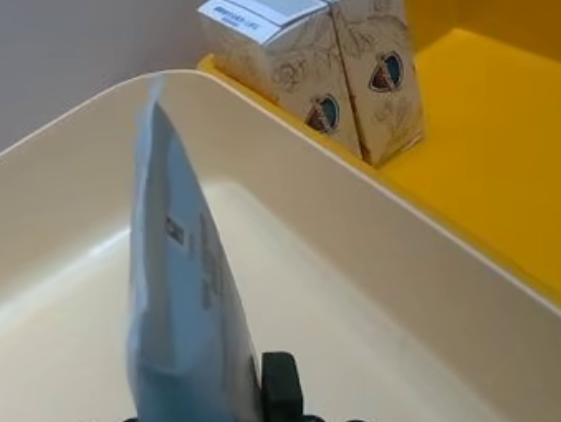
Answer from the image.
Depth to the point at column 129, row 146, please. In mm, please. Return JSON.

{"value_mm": 356}

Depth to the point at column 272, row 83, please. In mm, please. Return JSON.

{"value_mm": 295}

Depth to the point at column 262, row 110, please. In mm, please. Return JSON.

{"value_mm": 290}

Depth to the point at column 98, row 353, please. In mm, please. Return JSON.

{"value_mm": 315}

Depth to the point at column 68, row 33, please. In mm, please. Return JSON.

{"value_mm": 319}

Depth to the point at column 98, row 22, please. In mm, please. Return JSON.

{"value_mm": 324}

